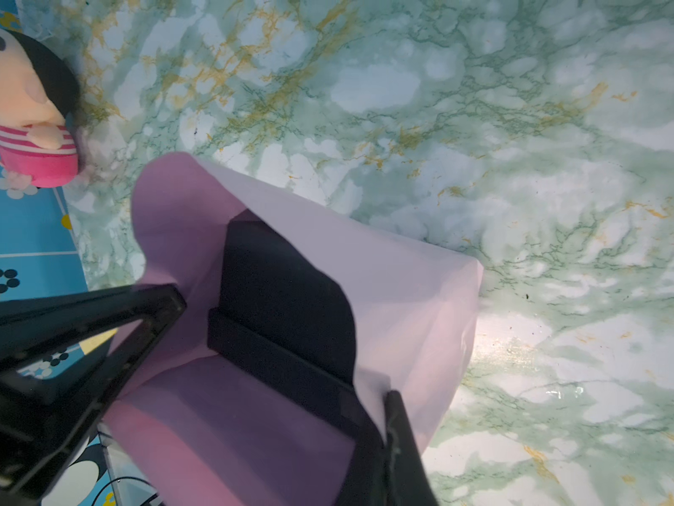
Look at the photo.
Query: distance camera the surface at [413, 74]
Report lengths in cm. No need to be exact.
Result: 23 centimeters
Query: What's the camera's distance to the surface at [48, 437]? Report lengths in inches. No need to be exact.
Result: 5 inches
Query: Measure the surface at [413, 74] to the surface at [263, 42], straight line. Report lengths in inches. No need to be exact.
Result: 6 inches
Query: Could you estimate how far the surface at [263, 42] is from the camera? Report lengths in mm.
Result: 295 millimeters
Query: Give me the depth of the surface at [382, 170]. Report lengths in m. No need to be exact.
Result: 0.26 meters
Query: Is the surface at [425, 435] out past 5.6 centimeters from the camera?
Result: yes
